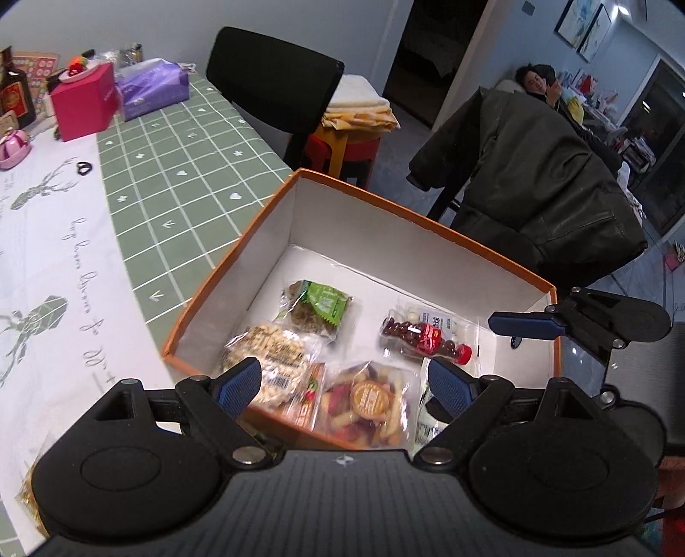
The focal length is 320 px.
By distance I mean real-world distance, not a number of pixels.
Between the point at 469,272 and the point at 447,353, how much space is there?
0.087 m

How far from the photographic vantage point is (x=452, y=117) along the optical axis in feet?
2.218

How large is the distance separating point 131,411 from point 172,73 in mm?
674

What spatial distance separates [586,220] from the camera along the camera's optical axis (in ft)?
1.576

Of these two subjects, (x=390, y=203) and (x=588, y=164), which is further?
(x=588, y=164)

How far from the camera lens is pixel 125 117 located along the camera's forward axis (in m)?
0.457

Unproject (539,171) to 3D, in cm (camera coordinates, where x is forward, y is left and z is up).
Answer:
(49.8, -37.2, 21.8)

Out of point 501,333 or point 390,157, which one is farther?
point 390,157

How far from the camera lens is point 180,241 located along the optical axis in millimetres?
352

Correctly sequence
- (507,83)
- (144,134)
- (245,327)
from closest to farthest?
(245,327) → (144,134) → (507,83)

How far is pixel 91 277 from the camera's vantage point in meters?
0.296

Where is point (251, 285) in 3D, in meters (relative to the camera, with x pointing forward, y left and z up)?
(0.302, 0.089, 0.000)

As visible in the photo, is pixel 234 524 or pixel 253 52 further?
pixel 253 52

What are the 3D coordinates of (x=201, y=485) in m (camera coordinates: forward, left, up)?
(0.048, 0.027, -0.038)

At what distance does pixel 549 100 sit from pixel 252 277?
227.4cm

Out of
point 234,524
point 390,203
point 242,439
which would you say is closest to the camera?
point 234,524

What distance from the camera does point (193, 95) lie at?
54.9cm

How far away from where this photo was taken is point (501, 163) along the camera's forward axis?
0.527m

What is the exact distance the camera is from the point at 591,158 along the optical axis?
0.479 metres

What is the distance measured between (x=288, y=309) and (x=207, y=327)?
92 mm

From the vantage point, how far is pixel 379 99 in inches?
34.69

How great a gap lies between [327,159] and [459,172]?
424mm

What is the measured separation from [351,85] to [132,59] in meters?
0.677
